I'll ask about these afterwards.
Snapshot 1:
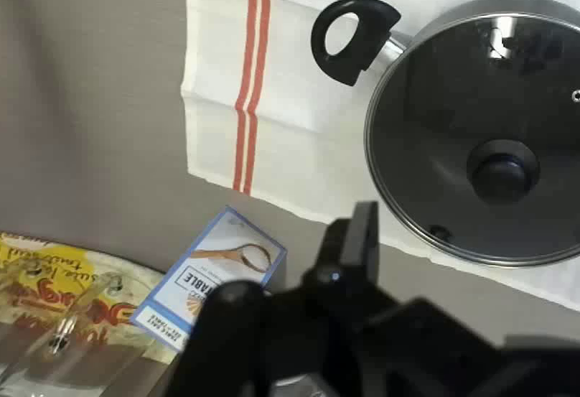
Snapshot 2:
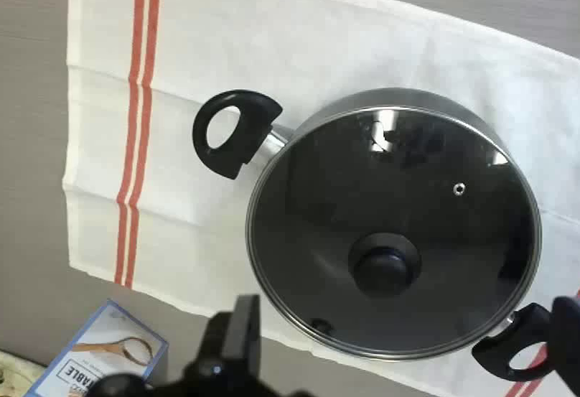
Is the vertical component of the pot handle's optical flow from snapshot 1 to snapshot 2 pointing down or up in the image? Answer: Down.
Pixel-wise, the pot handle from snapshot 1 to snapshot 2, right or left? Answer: Left.
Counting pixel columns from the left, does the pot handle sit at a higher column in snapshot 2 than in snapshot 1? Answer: No.
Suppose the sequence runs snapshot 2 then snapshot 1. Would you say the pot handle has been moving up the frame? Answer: Yes.
